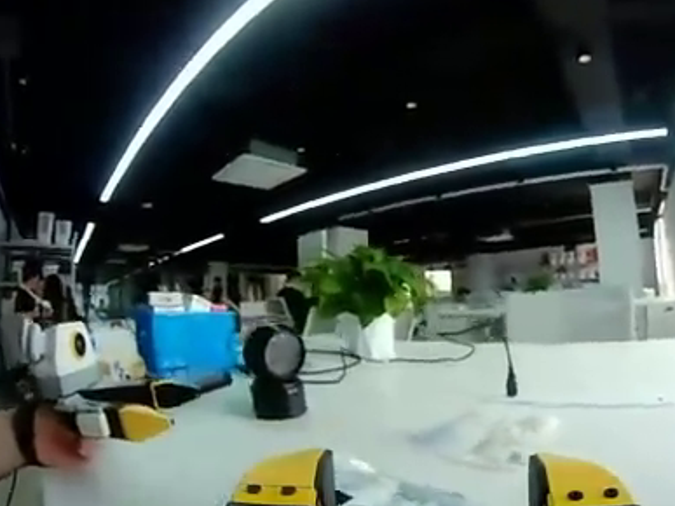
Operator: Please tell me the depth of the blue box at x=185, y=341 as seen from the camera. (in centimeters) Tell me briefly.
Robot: The blue box at x=185, y=341 appears at a camera distance of 73.4 cm.
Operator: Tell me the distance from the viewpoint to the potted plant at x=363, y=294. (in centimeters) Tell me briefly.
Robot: The distance between the lens and the potted plant at x=363, y=294 is 95.5 cm.
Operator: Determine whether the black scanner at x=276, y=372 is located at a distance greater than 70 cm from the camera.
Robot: No
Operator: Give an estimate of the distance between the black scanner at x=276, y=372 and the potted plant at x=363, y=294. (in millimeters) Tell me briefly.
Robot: Between the black scanner at x=276, y=372 and the potted plant at x=363, y=294, the distance is 494 mm.
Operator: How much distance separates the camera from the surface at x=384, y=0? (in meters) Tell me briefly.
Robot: The camera sees the surface at x=384, y=0 at a depth of 2.009 m.
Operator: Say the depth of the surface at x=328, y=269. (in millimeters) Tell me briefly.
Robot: Along the camera's viewing axis, the surface at x=328, y=269 is 982 mm out.
